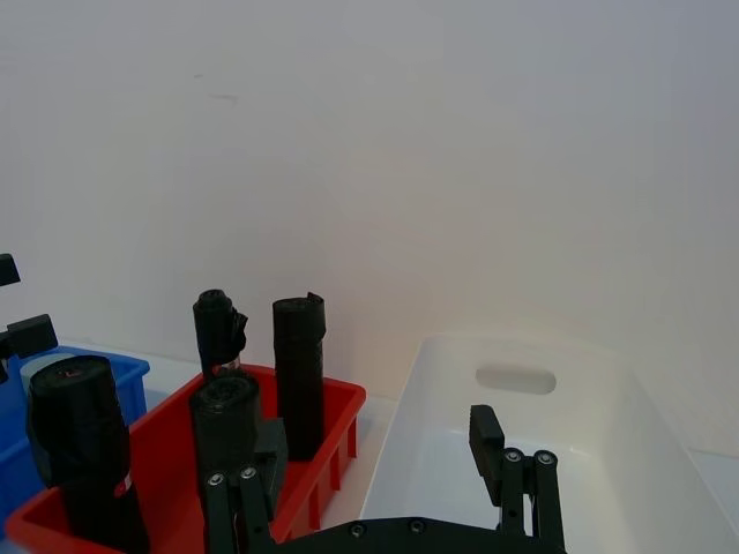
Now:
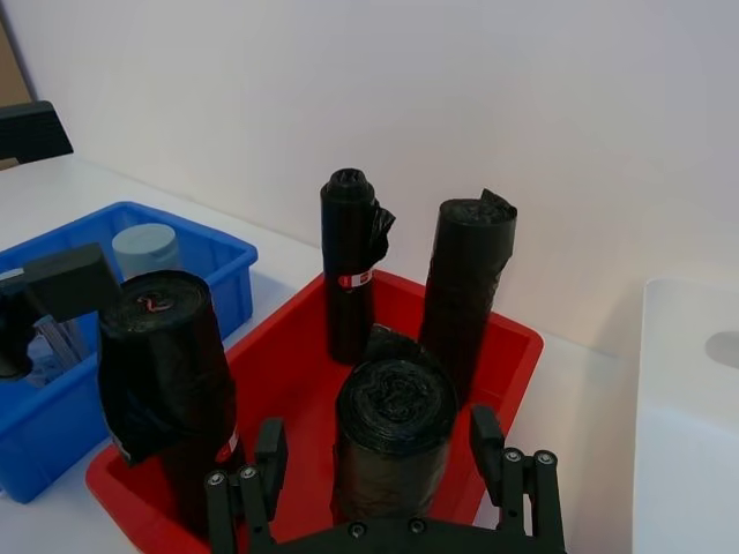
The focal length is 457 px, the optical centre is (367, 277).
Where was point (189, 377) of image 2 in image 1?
[95, 420]
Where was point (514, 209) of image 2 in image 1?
[322, 299]
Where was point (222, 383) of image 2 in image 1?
[118, 428]
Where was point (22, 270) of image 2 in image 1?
[6, 333]
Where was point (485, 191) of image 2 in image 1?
[309, 293]
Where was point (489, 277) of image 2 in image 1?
[311, 345]
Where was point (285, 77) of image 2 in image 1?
[167, 234]
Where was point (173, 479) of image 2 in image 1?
[78, 519]
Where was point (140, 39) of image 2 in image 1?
[44, 215]
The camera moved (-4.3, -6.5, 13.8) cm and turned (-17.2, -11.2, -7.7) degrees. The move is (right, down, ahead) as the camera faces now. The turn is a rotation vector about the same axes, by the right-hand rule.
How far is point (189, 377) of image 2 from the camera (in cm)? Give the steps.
In image 1: (95, 420)
Lens distortion: small
Corrected for the turn = (95, 420) rotated by (17.2, 11.2, 7.7) degrees = (206, 245)
Shift in y = 245 - 377 = -132 px
Pixels from centre = 245 - 277 = -32 px
Depth = (focal length * move down - pixels from centre * move ahead) / shift = (457 * (-6.5) - (-32) * 13.8) / (-132) = (-2970.5 - (-441.6)) / (-132) = -2528.9 / (-132) = 19.2 cm
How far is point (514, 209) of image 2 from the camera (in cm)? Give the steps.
In image 1: (322, 299)
Lens distortion: small
Corrected for the turn = (322, 299) rotated by (17.2, 11.2, 7.7) degrees = (419, 159)
Shift in x = 419 - 514 = -95 px
Pixels from centre = 419 - 367 = 52 px
Depth = (focal length * move right - pixels from centre * move ahead) / shift = (457 * (-4.3) - 52 * 13.8) / (-95) = (-1965.1 - 717.6) / (-95) = -2682.7 / (-95) = 28.2 cm
